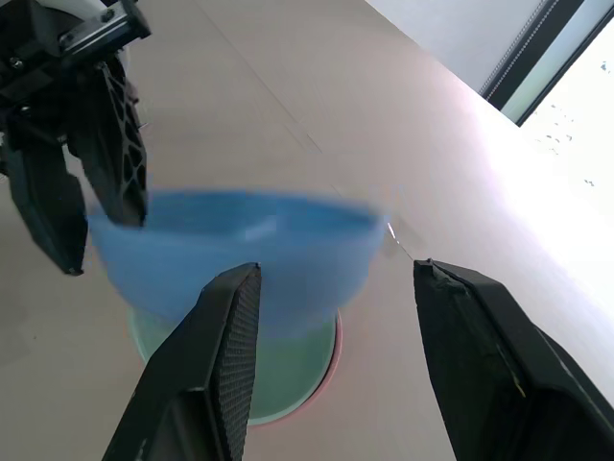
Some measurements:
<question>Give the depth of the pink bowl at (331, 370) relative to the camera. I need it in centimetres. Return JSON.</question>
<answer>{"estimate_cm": 25.7}</answer>
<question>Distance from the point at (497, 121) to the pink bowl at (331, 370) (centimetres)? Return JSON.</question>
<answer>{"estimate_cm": 51.2}</answer>
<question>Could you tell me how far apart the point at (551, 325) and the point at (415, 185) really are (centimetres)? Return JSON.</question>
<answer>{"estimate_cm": 19.5}</answer>
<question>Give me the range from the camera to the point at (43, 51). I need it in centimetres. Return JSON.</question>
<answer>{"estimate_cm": 13.3}</answer>
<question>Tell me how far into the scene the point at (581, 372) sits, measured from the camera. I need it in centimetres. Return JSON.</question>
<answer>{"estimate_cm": 5.9}</answer>
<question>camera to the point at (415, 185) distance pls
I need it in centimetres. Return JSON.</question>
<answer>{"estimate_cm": 44.0}</answer>
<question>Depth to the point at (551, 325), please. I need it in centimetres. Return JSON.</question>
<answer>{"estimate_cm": 35.9}</answer>
